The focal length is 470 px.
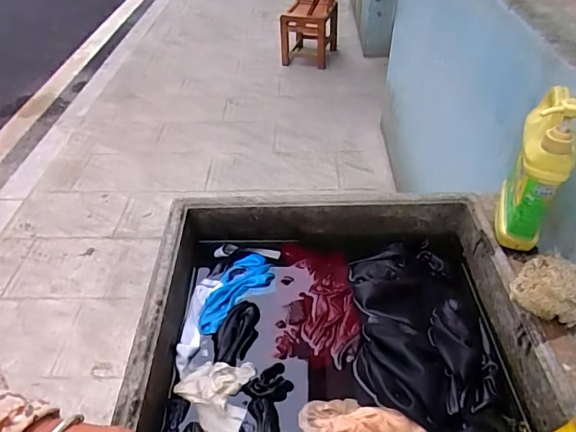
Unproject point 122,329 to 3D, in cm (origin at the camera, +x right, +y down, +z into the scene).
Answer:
(-51.3, 35.3, 146.2)

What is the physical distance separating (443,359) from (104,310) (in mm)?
1192

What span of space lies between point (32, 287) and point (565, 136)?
1608mm

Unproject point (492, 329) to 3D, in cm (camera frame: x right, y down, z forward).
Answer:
(30.7, 17.1, 69.6)

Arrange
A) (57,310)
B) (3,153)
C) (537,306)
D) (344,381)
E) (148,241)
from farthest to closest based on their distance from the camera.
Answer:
(3,153) > (148,241) > (57,310) > (344,381) > (537,306)

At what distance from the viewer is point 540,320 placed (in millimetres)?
603

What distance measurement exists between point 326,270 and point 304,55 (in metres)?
2.00

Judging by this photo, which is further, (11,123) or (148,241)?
(11,123)

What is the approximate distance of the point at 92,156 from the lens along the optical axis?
83.80 inches

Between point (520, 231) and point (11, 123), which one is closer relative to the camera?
point (520, 231)

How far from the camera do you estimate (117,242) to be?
1.72 meters

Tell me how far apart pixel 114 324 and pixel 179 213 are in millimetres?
853

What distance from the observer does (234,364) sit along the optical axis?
26.23 inches

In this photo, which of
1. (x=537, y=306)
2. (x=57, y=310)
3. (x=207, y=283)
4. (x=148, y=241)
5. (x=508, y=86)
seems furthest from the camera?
(x=148, y=241)

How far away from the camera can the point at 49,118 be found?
2.40 m

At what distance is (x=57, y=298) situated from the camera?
1566 mm

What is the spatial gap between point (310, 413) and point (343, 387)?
0.196 ft

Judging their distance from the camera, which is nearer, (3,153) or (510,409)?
(510,409)

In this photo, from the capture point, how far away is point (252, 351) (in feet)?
2.23

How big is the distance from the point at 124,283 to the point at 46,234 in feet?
1.35

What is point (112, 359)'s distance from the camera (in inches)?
54.29

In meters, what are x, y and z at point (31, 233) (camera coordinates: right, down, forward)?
(-0.946, 0.064, 1.749)

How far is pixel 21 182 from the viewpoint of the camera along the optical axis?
1.99m
